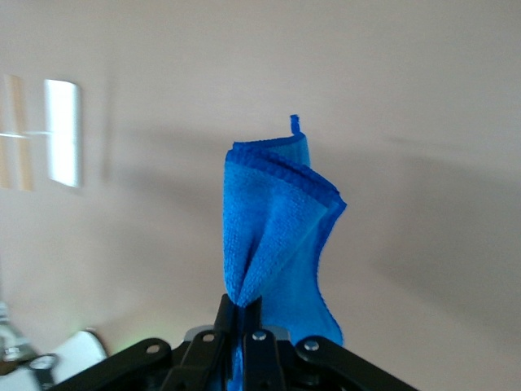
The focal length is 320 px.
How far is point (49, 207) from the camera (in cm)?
84.8
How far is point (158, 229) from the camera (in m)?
0.611
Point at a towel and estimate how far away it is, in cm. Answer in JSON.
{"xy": [281, 208], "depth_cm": 13.9}
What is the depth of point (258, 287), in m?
0.139
